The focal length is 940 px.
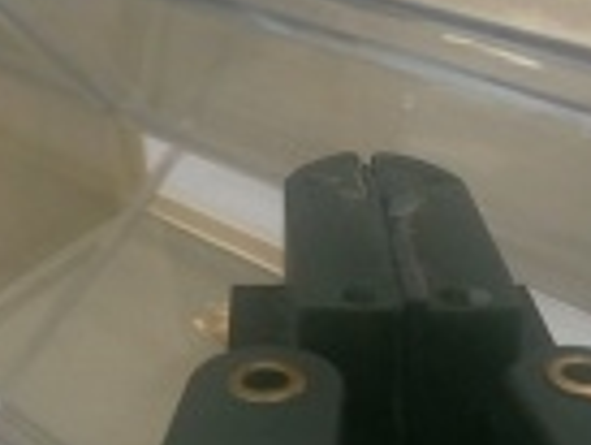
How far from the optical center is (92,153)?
1.256ft

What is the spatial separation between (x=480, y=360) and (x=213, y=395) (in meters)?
0.02

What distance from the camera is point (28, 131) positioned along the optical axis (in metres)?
0.35

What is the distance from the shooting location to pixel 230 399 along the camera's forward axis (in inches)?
2.91

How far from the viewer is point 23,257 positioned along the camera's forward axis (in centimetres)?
36.8

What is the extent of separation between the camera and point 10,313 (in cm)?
35.3

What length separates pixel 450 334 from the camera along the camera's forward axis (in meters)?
0.08

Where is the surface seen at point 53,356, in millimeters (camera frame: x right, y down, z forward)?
(-86, 48, 333)

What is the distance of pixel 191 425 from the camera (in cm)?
7.0

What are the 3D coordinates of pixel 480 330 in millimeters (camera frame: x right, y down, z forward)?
(16, 9, 82)

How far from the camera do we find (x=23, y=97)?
0.34m

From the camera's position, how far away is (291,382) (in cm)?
7.8

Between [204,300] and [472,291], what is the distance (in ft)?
0.90

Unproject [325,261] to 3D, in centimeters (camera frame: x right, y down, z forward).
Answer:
(0.3, 0.4, 9.2)
